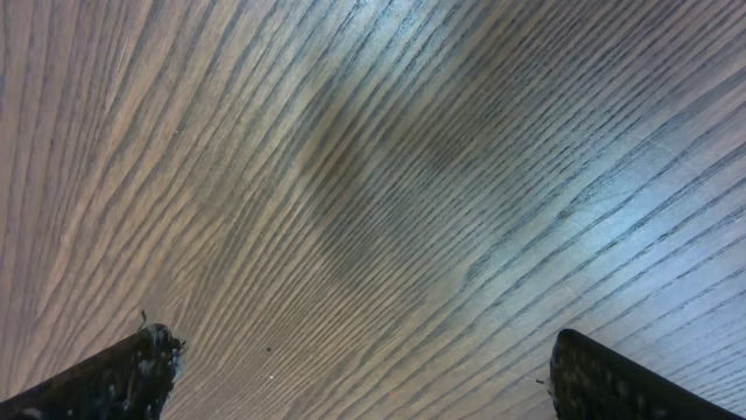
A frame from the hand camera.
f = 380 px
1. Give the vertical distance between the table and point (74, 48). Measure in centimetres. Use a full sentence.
Measured up from the table, point (74, 48) is at 0.0 cm.
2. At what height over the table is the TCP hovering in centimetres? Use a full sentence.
The tool tip's height over the table is 7.3 cm.
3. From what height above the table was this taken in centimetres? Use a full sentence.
The camera is 14.0 cm above the table.
